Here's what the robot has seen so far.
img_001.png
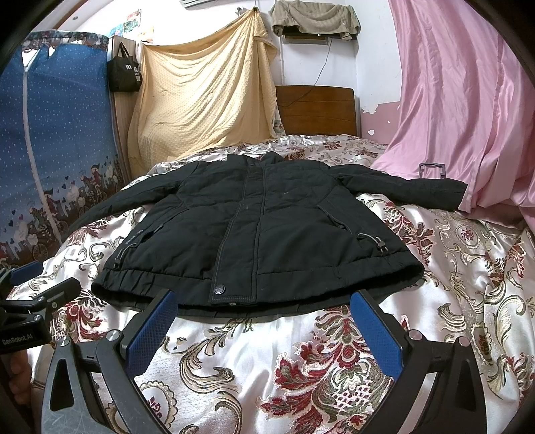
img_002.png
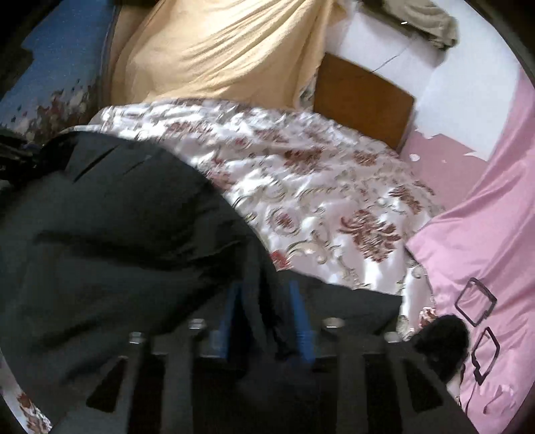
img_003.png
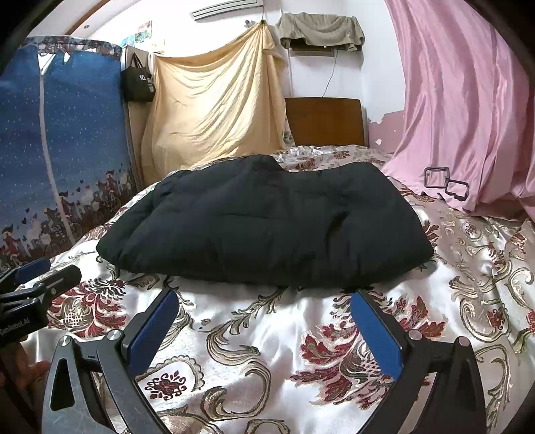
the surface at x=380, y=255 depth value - 8.2 inches
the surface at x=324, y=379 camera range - 5.4 inches
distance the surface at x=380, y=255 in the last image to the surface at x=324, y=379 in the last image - 5.8 inches
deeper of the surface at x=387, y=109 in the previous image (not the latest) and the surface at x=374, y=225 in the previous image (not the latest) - the surface at x=387, y=109 in the previous image (not the latest)
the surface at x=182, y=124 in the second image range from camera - 20.2 inches
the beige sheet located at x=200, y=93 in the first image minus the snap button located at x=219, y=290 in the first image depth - 39.1 inches
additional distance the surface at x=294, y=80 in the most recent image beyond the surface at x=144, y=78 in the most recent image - 19.6 inches
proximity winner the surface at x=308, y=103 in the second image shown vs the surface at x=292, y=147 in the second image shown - the surface at x=292, y=147 in the second image shown
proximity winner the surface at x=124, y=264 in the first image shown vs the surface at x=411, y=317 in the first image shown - the surface at x=411, y=317 in the first image shown
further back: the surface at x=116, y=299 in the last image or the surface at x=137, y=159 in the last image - the surface at x=137, y=159 in the last image
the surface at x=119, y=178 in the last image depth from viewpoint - 40.7 inches
